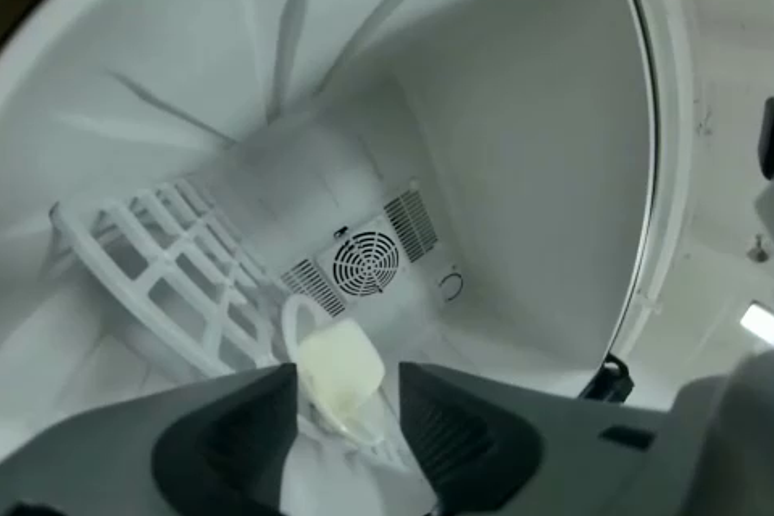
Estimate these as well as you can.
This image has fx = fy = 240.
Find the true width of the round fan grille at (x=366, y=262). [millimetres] 81 millimetres
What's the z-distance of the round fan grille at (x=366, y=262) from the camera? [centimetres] 27.5 centimetres
